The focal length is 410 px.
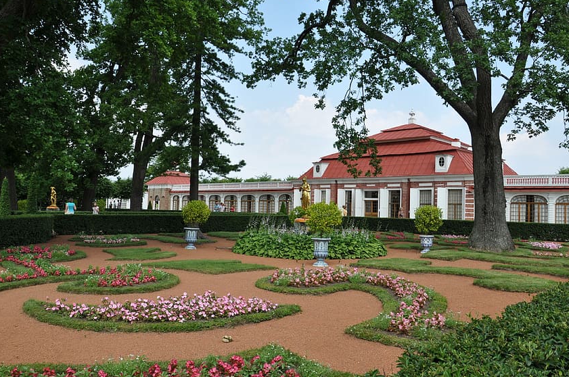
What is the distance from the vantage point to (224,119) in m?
20.6

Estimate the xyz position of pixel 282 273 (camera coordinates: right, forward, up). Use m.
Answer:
(-0.04, 8.81, -1.81)

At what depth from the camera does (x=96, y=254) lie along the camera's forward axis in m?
12.8

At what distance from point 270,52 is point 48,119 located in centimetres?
923

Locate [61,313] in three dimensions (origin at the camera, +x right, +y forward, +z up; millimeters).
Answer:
(-3140, 5790, -1755)

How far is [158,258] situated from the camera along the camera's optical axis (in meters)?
12.1

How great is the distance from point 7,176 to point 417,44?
81.5 ft

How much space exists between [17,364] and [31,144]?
965 cm

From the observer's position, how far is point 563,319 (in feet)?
10.9

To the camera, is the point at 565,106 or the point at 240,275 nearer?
the point at 240,275

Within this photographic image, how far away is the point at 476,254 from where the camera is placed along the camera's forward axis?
1341 cm

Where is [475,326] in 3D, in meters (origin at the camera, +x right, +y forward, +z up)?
(1.53, 3.32, -1.11)

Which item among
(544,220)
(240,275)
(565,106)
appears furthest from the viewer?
(544,220)

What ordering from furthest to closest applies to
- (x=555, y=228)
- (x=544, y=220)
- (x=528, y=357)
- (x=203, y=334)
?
(x=544, y=220) → (x=555, y=228) → (x=203, y=334) → (x=528, y=357)

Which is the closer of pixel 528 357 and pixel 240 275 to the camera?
pixel 528 357

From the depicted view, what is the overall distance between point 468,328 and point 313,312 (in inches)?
129

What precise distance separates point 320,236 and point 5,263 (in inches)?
318

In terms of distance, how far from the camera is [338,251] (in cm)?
1293

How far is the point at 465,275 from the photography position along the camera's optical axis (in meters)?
9.75

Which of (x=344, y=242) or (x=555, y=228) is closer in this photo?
(x=344, y=242)

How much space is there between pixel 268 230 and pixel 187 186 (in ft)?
119

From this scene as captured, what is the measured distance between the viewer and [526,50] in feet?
43.0

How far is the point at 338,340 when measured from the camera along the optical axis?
4968 millimetres
